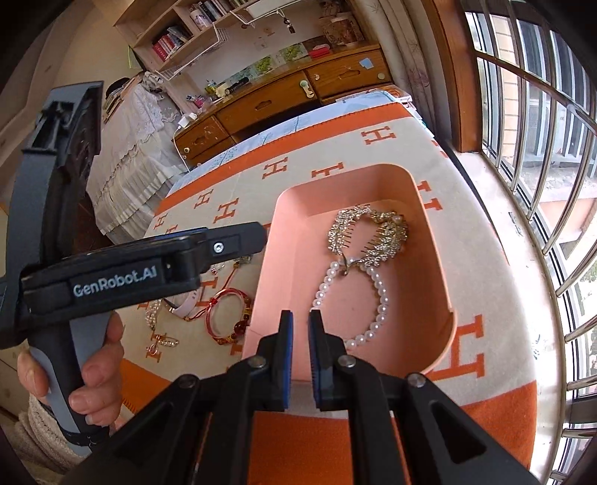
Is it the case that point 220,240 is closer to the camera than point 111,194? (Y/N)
Y

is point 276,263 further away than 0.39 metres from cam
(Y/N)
N

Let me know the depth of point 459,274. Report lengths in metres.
That's 0.147 metres.

